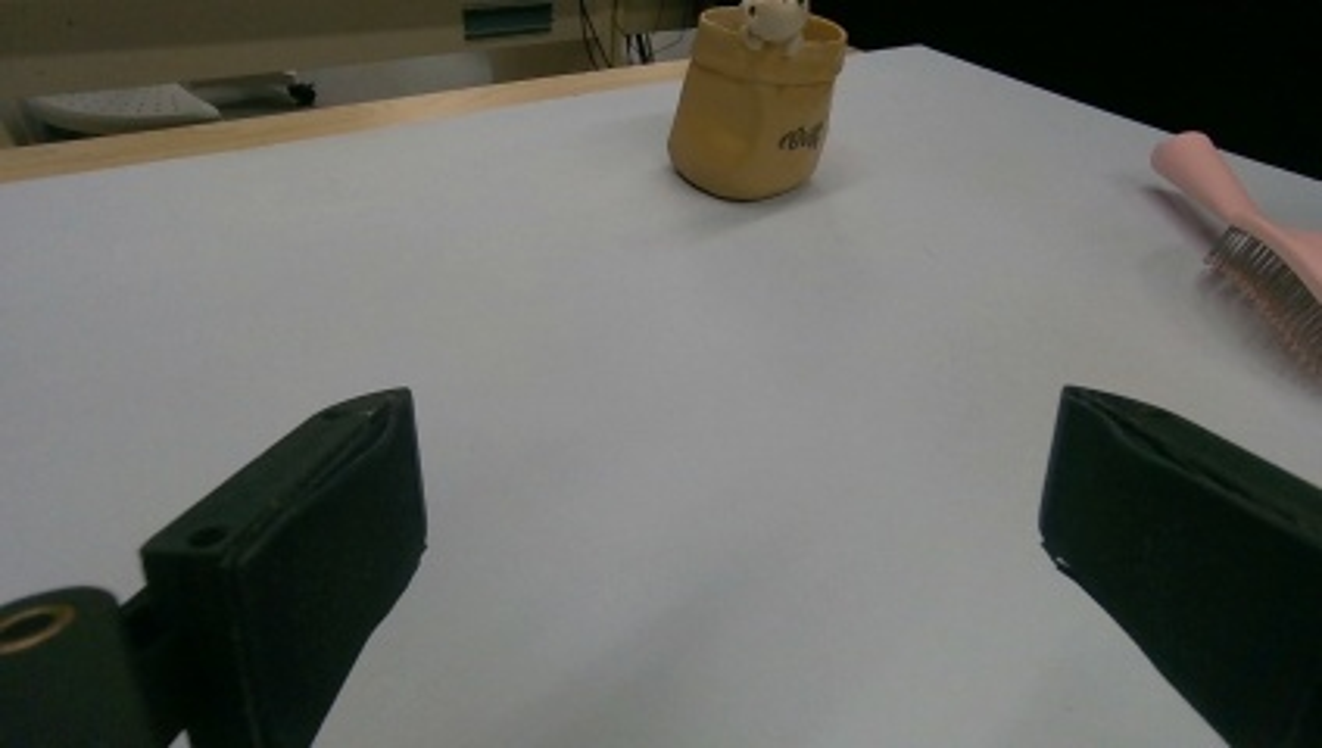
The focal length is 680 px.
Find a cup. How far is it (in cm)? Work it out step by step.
Location: (756, 104)
Endpoints: (683, 80), (828, 116)
Span in the image = √((828 − 683)² + (116 − 80)²) = 149 px
True span ≈ 7.5 cm
Depth = focal length × true span / span in the image = 680 × 7.5 / 149 = 34.2 cm
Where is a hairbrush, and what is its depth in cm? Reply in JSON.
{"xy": [1258, 235], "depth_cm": 31.7}
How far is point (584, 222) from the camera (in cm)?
31.8
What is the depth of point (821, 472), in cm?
21.3
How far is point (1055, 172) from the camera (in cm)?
43.2
